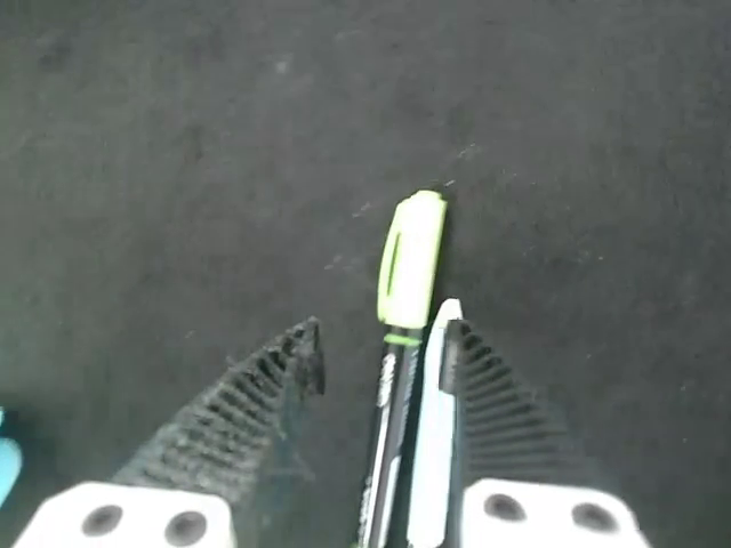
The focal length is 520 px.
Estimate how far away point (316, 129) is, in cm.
17.3
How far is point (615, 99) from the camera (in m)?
0.17
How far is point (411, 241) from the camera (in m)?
0.16
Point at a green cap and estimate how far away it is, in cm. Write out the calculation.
Pixel: (410, 257)
Opposite edges: (398, 326), (421, 190)
Size in the image = sqrt((421 - 398)**2 + (326 - 190)**2) = 138 px
Real size ~ 4.4 cm
Depth = focal length * real size / size in the image = 520 * 4.4 / 138 = 16.6 cm
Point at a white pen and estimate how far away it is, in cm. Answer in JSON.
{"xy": [433, 424], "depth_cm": 16.5}
